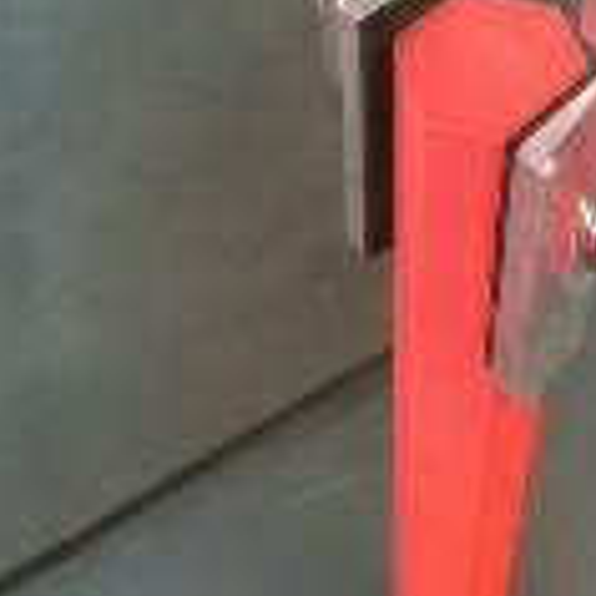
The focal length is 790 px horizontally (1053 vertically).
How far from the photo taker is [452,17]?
14.5 cm

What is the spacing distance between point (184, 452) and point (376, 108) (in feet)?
0.524

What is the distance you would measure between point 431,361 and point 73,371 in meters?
0.149

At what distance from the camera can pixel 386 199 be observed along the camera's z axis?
0.155m

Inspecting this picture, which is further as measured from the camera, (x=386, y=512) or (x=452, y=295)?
(x=386, y=512)

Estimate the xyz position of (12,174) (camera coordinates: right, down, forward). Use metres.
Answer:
(-0.089, -0.028, 0.271)

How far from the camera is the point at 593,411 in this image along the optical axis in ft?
0.916

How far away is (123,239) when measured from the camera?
27.8 centimetres

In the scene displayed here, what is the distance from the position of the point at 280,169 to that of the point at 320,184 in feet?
0.050

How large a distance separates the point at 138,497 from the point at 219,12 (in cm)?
12.8

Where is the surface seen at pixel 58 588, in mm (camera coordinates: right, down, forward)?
(-79, 73, 269)

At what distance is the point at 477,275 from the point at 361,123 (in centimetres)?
3.0

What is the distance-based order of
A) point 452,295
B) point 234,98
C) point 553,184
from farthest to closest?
point 234,98 → point 452,295 → point 553,184

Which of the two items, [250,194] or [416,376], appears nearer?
[416,376]

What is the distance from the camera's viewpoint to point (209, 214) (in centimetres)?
28.6

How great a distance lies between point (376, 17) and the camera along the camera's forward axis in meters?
0.137

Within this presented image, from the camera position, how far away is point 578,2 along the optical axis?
1.059ft

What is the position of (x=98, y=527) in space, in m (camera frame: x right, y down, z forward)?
(-0.067, 0.059, 0.276)

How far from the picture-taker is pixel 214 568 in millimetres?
265

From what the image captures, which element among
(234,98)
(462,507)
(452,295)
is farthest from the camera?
(234,98)

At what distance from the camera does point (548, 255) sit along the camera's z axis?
0.129 metres

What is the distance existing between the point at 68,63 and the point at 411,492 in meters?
0.163

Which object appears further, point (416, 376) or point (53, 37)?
point (53, 37)
